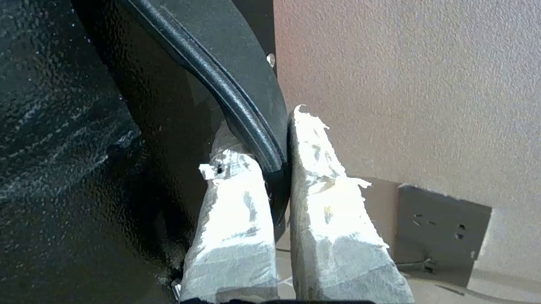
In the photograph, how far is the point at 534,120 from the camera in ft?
1.046

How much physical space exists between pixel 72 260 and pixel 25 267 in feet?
0.048

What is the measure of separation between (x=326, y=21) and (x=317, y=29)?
13mm

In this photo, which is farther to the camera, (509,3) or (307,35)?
(307,35)

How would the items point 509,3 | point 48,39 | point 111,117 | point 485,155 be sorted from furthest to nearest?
point 485,155 > point 509,3 > point 111,117 > point 48,39

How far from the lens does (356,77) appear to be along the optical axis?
0.374 m

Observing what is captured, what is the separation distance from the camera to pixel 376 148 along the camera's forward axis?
0.422 m

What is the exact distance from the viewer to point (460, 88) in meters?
0.332

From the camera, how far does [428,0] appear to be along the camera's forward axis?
0.297 m

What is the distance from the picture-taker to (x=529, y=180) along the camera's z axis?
355 mm

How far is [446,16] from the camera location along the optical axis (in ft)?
0.981

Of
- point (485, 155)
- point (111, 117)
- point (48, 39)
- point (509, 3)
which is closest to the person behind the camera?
point (48, 39)

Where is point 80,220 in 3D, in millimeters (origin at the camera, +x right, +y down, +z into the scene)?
(-60, 21, 112)

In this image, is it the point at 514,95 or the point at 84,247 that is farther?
the point at 514,95

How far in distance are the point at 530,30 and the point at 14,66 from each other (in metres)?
0.325

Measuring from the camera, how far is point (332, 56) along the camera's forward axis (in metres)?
0.368

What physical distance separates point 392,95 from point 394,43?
0.182ft

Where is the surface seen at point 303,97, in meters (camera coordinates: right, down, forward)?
(0.036, -0.061, 0.419)

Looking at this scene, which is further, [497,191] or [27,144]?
[497,191]

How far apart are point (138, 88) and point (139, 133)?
0.052 ft

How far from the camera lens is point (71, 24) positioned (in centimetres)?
9.6

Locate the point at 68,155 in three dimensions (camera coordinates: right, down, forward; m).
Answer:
(-0.059, 0.001, 0.104)

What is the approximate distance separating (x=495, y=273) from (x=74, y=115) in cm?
49.7
